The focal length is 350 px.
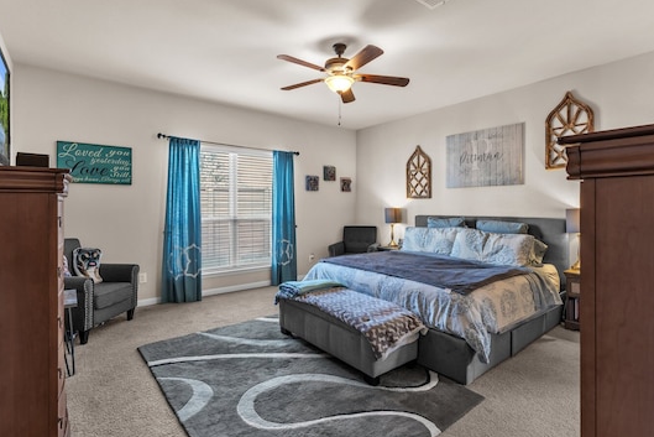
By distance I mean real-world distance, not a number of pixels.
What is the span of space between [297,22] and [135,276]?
300cm

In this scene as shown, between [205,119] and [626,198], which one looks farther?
[205,119]

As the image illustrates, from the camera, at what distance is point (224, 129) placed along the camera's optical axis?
16.2 ft

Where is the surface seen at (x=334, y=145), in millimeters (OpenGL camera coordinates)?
(129, 1279, -6188)

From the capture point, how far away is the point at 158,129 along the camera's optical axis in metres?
4.40

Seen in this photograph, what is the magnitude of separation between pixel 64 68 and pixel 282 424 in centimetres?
405

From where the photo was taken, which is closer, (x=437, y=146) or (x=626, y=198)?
(x=626, y=198)

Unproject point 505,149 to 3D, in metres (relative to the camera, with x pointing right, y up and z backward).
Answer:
(2.22, 0.86, -4.41)

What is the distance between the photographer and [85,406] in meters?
2.20

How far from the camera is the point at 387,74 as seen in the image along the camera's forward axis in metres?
3.82

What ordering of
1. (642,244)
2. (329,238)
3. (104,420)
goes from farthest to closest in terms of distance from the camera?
(329,238) > (104,420) > (642,244)

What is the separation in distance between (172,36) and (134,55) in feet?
2.07

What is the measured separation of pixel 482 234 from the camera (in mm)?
4065

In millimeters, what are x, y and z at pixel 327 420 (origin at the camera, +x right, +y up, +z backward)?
(0, -1176, -2053)

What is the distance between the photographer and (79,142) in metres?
3.87

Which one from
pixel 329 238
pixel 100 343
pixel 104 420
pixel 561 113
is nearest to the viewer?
pixel 104 420

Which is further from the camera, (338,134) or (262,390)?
(338,134)

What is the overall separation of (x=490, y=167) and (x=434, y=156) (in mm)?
881

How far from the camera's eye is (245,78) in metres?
3.91

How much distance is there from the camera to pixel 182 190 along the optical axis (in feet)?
14.8

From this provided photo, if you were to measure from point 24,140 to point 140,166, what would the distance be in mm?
1083

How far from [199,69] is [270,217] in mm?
2410

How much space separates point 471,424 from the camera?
6.64 ft
